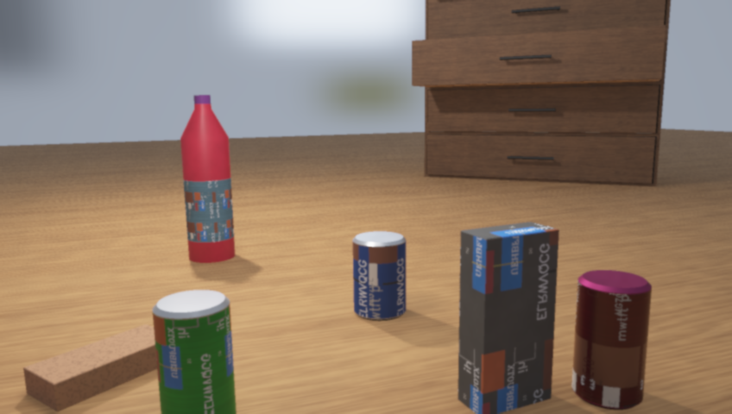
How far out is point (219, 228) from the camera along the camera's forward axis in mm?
1074

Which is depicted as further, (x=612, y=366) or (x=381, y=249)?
(x=381, y=249)

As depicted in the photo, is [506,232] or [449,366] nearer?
[506,232]

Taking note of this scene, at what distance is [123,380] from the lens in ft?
2.009

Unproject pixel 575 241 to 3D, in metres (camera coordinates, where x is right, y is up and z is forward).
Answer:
(0.439, -0.073, 1.199)

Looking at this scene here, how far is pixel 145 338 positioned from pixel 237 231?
69.3 cm

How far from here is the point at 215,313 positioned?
48.9 cm

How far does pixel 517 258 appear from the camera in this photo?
52.2cm

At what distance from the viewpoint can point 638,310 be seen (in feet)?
1.728

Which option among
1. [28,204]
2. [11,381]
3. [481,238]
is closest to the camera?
[481,238]

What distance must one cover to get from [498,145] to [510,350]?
166.7 cm

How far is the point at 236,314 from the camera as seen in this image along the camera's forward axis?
31.93 inches

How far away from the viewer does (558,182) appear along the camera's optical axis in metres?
2.068

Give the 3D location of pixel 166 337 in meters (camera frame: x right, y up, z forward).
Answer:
(-0.168, -0.110, 0.482)

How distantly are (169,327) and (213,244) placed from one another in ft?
1.993

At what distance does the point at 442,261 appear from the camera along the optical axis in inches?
41.88

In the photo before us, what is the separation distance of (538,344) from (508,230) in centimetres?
11.6
